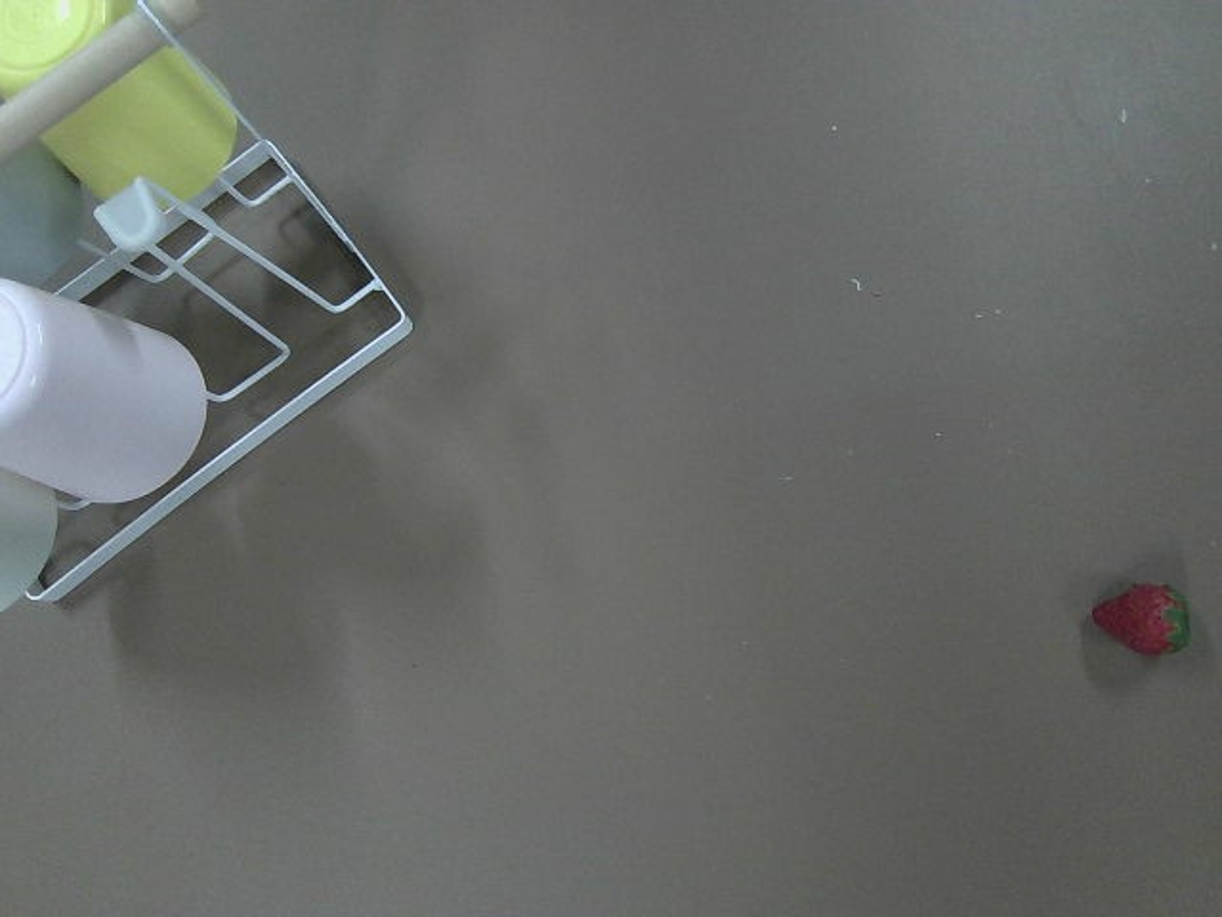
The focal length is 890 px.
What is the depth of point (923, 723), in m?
0.399
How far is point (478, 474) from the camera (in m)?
0.437
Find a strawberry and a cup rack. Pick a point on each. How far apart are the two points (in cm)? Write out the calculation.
Strawberry: pixel (1148, 616), depth ~ 37.6 cm
Cup rack: pixel (231, 281), depth ~ 46.7 cm
Offset in the image plane ~ 45.7 cm
Depth offset = 46.7 - 37.6 = 9.1 cm
Distance = sqrt(offset in the image plane**2 + depth offset**2) = sqrt(45.7**2 + 9.1**2) = 46.6 cm
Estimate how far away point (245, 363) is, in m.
0.456
